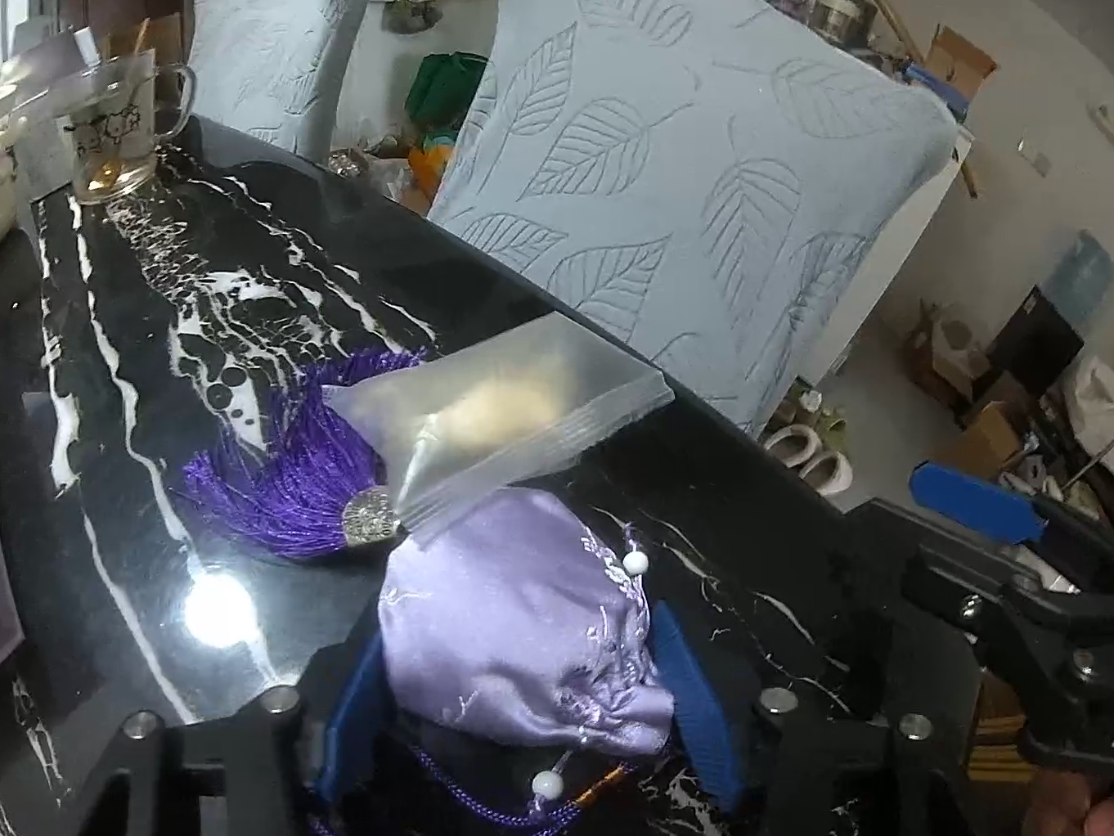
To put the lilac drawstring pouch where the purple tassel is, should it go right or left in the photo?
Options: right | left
left
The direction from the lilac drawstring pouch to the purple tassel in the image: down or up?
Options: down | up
up
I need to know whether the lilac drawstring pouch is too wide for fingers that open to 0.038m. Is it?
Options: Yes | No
Yes
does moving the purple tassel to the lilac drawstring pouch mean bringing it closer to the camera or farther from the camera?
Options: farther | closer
closer
